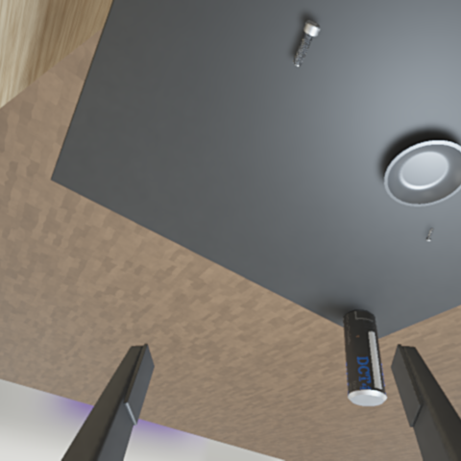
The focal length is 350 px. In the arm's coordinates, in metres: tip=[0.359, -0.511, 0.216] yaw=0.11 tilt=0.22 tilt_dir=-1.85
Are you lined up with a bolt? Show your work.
Bolt: pixel (306, 40)
Spot straight below the gripper: (297, 54)
Offset right in the picture ≈ 0.007 m
Offset up in the picture ≈ 0.011 m
Picture right, in the arm's axes = (cos(yaw), sin(yaw)) = (cos(0.11), sin(0.11)) = (0.994, 0.110)
Picture up, in the arm's axes = (-sin(yaw), cos(yaw)) = (-0.110, 0.994)
Move = offset right × picture right + offset up × picture up = 0.007 × (0.994, 0.110) + 0.011 × (-0.110, 0.994) = (0.006, 0.012) m
Goal = tip + move = (0.359, -0.511) + (0.006, 0.012) = (0.365, -0.499) m
Distance to move = √(0.006² + 0.012²) = 0.013 m
Lined up (within 0.02 m)? 0.013 < 0.02, so yes
